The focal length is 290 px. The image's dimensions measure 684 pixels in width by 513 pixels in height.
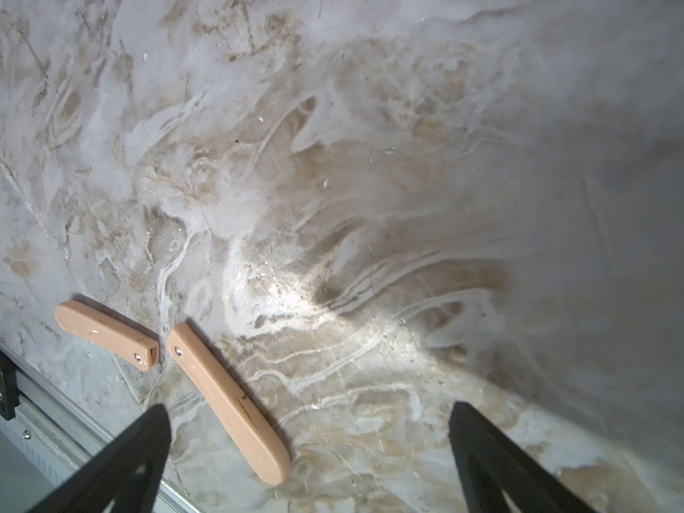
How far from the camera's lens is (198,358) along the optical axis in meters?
0.15

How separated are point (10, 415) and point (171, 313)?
29.2cm

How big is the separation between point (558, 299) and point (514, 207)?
0.03 metres

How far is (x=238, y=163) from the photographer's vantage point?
13.0 cm

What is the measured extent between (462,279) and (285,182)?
8.0 centimetres

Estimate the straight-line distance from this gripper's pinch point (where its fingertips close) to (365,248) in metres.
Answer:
0.06

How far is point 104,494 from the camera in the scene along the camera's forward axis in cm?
6.1

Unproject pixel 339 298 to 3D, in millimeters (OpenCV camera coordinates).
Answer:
(-2, 17, 128)

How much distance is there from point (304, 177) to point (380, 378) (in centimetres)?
8.8

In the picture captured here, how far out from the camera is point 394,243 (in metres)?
0.12

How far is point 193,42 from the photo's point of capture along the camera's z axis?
4.92 inches

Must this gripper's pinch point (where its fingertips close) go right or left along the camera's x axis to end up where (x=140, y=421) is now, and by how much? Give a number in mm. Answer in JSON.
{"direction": "left", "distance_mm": 48}

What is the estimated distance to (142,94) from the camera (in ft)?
0.46

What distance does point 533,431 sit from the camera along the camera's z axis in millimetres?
115

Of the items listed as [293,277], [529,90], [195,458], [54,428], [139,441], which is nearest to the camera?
[139,441]

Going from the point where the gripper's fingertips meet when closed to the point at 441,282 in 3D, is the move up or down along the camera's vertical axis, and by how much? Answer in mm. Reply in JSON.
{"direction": "up", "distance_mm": 41}

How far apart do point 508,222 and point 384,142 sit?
0.05 meters

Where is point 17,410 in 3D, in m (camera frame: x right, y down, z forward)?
(-0.341, 0.151, 0.267)

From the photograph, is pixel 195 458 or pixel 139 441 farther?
pixel 195 458

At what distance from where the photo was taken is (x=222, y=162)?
0.13m

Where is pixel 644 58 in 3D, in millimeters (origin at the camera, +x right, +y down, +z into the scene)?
(80, -49, 86)

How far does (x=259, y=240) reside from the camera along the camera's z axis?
0.14m

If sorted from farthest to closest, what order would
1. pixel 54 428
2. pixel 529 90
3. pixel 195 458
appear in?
pixel 54 428, pixel 195 458, pixel 529 90

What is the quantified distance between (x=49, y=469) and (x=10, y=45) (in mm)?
361

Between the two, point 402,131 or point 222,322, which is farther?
point 222,322

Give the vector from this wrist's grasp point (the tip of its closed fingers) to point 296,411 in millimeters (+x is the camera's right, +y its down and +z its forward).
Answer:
(-15, 25, 54)

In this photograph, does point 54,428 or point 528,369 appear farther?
point 54,428
